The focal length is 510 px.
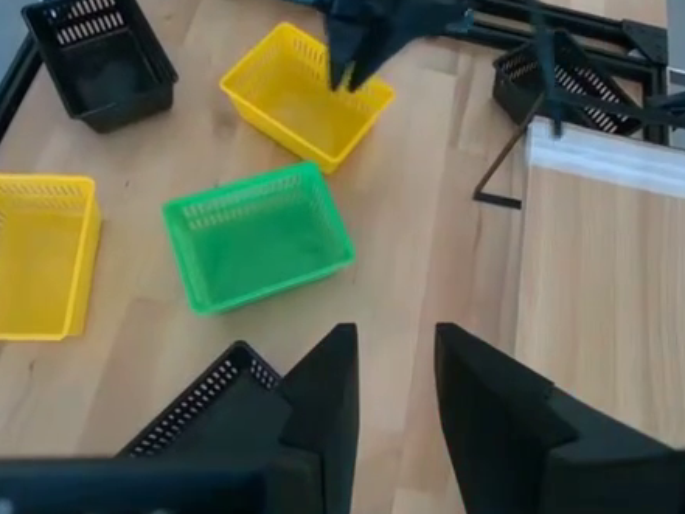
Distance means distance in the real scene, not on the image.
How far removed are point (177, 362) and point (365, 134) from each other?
0.322 metres

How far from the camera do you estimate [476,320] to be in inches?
20.14

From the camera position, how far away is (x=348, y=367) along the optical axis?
81 millimetres

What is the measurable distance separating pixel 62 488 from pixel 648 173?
0.481m

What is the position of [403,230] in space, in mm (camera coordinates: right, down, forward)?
(66, -29, 543)

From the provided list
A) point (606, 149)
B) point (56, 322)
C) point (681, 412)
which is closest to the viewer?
point (681, 412)

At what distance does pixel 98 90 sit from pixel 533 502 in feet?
2.103

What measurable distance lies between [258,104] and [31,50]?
275 millimetres

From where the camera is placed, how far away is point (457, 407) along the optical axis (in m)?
0.089

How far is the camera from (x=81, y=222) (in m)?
0.522

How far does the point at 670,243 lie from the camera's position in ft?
1.290

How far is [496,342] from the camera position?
1.653 ft

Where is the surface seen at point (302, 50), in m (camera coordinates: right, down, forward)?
(-0.046, -0.236, 0.574)

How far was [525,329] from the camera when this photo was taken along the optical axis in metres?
0.353

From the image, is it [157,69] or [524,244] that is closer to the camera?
[524,244]

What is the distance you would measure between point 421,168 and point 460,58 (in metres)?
0.174

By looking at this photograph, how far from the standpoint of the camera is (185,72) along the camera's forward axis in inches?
23.67

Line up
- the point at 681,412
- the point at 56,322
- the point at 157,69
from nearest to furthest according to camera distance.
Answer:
the point at 681,412
the point at 56,322
the point at 157,69

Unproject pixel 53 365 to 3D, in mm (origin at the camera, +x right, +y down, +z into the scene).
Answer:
(-271, 102, 473)

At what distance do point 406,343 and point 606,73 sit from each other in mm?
401

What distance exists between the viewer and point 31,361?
1.551ft

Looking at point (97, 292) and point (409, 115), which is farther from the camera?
point (409, 115)

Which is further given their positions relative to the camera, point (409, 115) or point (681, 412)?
point (409, 115)
